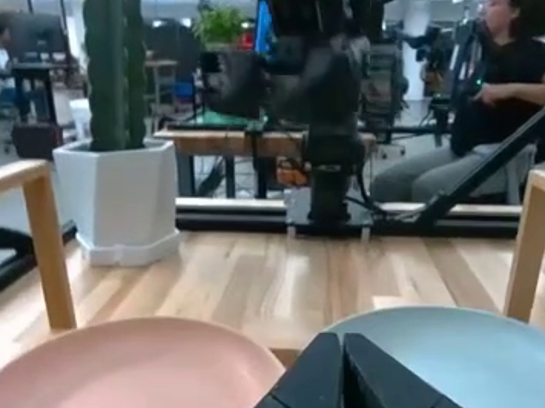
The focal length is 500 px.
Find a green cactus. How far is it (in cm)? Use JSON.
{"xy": [114, 17], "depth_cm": 54.0}
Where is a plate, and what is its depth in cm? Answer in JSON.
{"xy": [513, 373], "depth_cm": 35.1}
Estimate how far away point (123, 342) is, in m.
0.38
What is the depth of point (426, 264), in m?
0.64
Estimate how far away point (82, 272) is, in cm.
59.9
